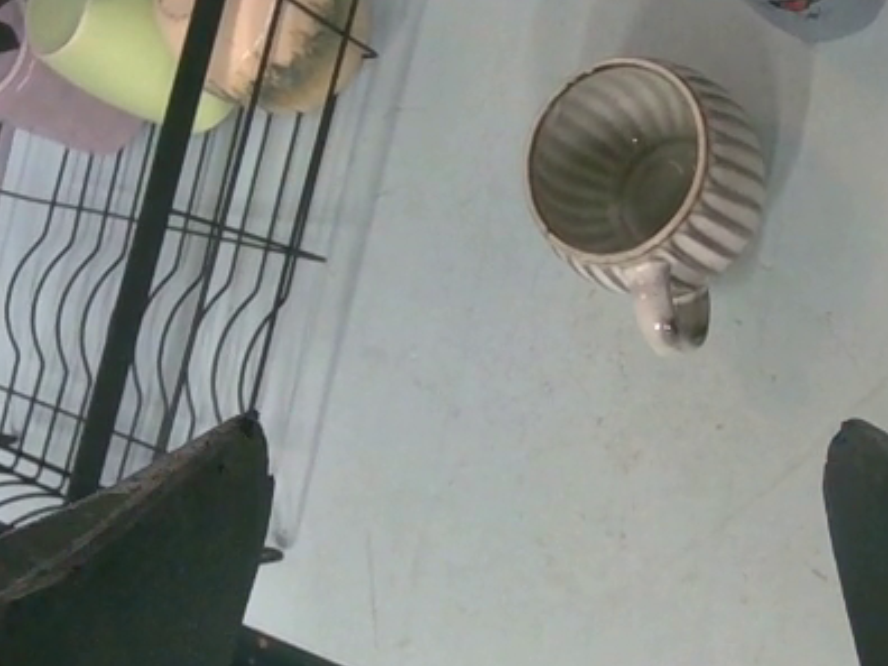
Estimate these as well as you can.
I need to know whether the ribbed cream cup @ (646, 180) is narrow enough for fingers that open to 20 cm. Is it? Yep.
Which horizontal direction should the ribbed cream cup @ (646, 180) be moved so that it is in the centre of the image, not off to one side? Left.
